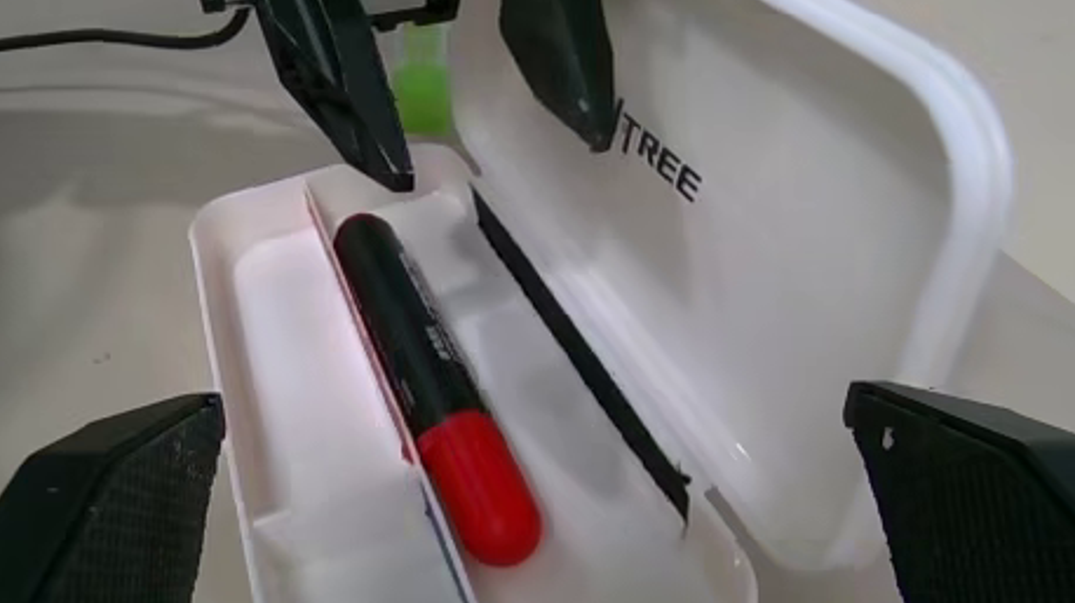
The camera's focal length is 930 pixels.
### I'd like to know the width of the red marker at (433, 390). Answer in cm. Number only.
2.0

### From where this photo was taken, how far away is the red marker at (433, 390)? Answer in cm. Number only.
22.2

